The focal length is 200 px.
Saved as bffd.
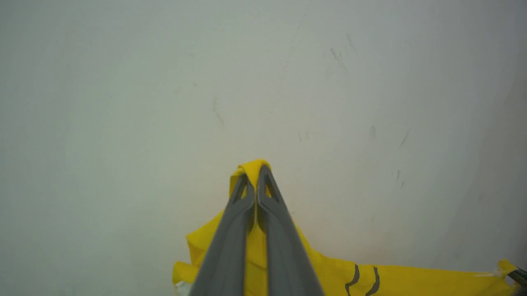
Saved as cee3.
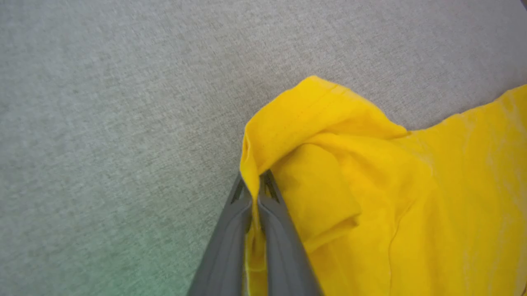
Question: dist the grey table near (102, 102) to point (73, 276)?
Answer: about 3.1 inches

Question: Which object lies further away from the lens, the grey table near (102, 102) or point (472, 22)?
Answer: point (472, 22)

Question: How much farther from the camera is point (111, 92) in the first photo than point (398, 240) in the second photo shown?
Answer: 2.6 inches

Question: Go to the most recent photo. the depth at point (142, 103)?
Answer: about 4.1 inches

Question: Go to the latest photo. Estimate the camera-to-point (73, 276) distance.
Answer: about 3.1 inches

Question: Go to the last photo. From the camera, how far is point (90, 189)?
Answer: about 3.5 inches

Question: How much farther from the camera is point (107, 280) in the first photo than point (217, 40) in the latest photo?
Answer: 3.4 inches

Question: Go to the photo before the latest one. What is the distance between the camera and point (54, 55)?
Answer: about 6.4 inches

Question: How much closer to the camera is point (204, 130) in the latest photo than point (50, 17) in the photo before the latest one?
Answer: 2.0 inches

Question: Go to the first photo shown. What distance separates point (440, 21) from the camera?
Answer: about 10.3 inches

